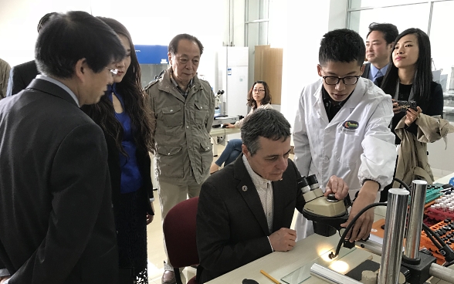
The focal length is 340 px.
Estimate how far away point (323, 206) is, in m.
1.001
